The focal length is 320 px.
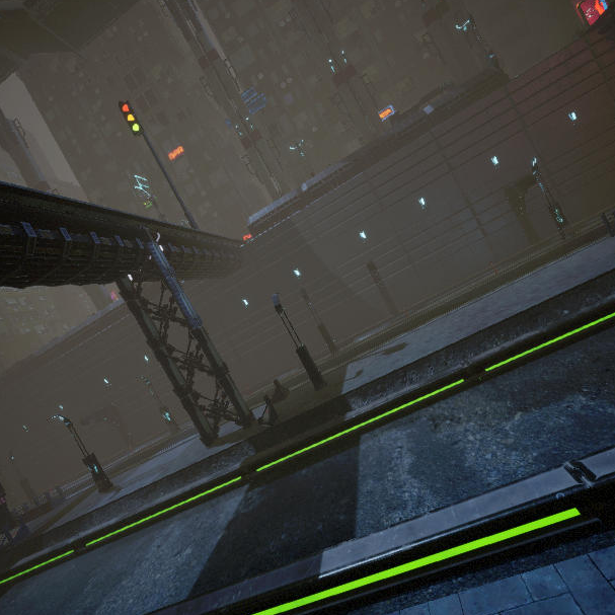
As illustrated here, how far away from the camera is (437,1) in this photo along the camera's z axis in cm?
2865

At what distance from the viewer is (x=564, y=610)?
349 cm

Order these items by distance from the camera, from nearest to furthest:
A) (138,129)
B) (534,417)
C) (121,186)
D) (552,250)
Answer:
(534,417), (552,250), (138,129), (121,186)

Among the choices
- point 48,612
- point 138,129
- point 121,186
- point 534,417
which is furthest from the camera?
point 121,186

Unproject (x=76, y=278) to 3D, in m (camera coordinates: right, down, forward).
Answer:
(-10.13, -1.28, 14.46)

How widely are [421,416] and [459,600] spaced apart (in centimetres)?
749

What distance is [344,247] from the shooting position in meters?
28.4

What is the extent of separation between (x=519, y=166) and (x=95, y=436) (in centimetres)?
4766

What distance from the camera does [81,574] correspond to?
44.4ft

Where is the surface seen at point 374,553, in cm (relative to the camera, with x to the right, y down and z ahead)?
(125, 459, 598)

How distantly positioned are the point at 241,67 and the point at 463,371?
42.0 metres

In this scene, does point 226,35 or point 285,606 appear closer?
point 285,606

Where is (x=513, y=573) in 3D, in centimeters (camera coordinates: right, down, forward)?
(323, 418, 498)

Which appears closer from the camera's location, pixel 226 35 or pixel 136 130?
pixel 136 130

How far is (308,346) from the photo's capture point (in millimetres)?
29929

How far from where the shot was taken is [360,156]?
27628 mm

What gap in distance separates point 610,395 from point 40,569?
24855 millimetres

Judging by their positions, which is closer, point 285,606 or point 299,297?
point 285,606

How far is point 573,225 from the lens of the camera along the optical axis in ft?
79.5

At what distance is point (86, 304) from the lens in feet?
240

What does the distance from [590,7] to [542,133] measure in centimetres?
1981

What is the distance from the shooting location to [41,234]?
11.5 metres

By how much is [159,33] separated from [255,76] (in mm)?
14709
